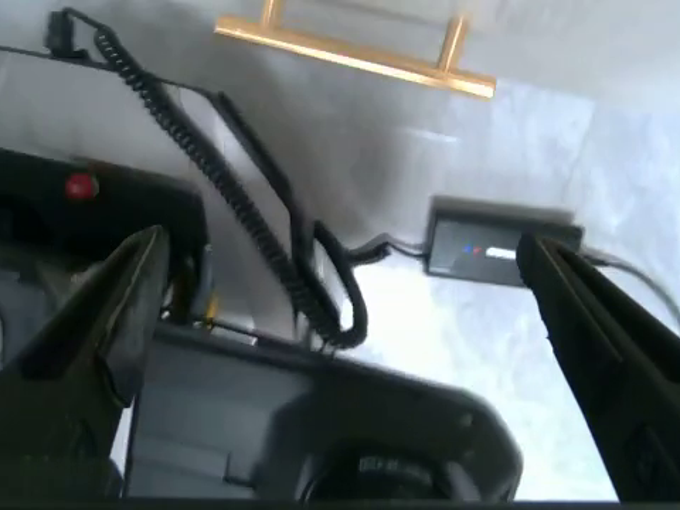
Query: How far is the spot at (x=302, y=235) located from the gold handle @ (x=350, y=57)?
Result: Around 310 millimetres
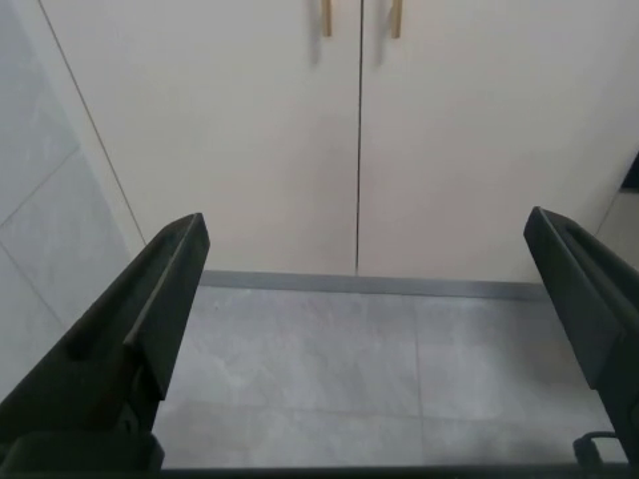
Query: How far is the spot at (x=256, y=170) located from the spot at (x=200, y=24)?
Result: Around 232 millimetres
